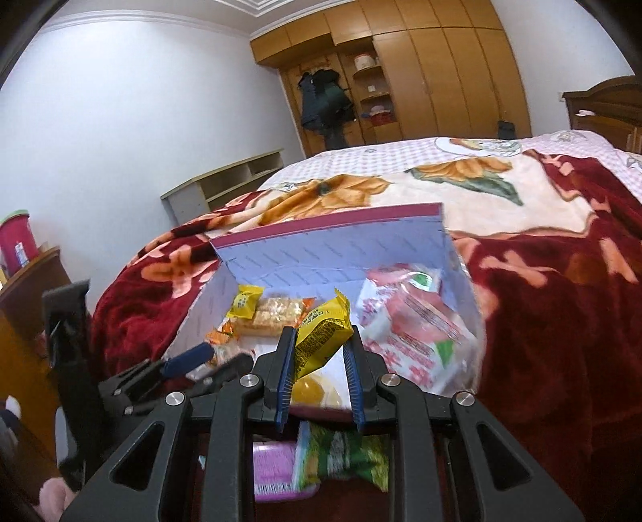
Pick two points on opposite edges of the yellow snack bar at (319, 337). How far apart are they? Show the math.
Real size ≈ 2.1 cm
Edges: (302, 321), (335, 352)
Size in pixels = √((335 - 302)² + (352 - 321)²) = 45 px
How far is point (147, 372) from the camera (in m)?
0.155
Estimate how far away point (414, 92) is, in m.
2.017
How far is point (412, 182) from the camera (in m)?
0.561
